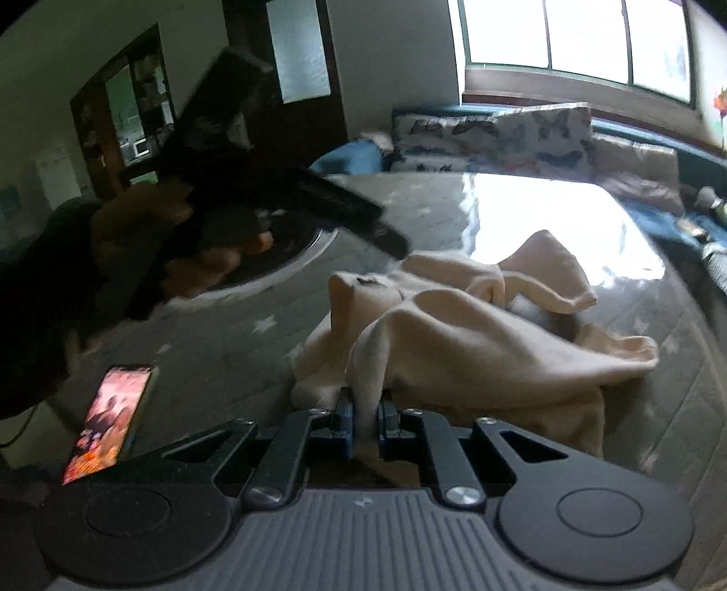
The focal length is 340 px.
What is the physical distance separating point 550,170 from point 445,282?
1.678 m

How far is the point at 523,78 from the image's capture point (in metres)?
1.827

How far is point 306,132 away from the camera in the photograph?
7.810ft

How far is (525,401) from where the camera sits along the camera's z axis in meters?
0.157

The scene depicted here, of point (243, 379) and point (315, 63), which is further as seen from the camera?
point (315, 63)

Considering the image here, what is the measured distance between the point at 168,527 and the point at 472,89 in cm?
276.7

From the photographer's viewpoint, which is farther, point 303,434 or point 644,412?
point 644,412

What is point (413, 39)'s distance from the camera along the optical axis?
1547mm

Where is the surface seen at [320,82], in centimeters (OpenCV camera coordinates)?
(-35.4, -188.0, 224.3)

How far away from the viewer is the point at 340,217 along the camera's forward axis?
0.197 meters

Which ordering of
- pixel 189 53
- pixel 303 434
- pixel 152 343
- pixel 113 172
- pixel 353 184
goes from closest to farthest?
pixel 303 434 → pixel 152 343 → pixel 353 184 → pixel 189 53 → pixel 113 172

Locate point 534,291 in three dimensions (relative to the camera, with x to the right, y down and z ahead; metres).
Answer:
(0.144, -0.021, 0.261)

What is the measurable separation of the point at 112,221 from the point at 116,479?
0.198 m

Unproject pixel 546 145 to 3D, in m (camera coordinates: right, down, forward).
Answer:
(0.970, -0.910, 1.444)

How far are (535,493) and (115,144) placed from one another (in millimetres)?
5072

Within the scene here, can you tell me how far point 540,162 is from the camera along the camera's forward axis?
4.874ft

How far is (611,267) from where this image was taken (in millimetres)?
321

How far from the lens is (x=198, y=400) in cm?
25.1

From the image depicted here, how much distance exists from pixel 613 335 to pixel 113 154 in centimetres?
506.8

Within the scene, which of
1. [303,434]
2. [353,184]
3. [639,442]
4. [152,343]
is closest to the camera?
[303,434]

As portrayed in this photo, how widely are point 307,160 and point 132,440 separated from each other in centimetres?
267.8

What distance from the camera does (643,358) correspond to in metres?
0.198

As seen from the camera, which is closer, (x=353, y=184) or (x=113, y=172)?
(x=353, y=184)
